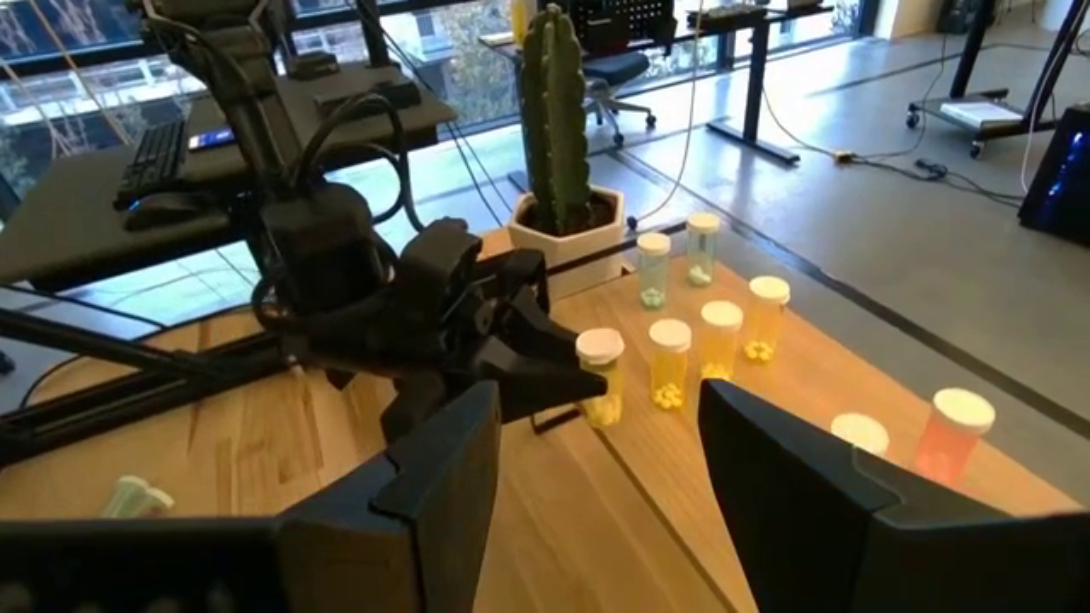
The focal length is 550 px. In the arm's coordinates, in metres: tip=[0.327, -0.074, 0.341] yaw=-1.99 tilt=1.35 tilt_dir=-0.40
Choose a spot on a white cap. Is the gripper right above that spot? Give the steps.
White cap: pixel (963, 406)
Going straight down, the gripper lands: below the image
Offset right in the image ≈ 0.183 m
Offset up in the image ≈ 0.122 m
Image right, in the arm's axes = (cos(yaw), sin(yaw)) = (cos(-1.99), sin(-1.99)) = (-0.407, -0.913)
Image up, in the arm's axes = (-sin(yaw), cos(yaw)) = (0.913, -0.407)
Move = offset right * image right + offset up * image up = 0.183 * (-0.407, -0.913) + 0.122 * (0.913, -0.407) = (0.037, -0.217) m
New position = tip + move = (0.327, -0.074) + (0.037, -0.217) = (0.364, -0.291) m
Distance to move = sqrt(0.037^2 + (-0.217)^2) = 0.220 m
Lined up (within 0.02 m)? 0.220 >= 0.02, so no
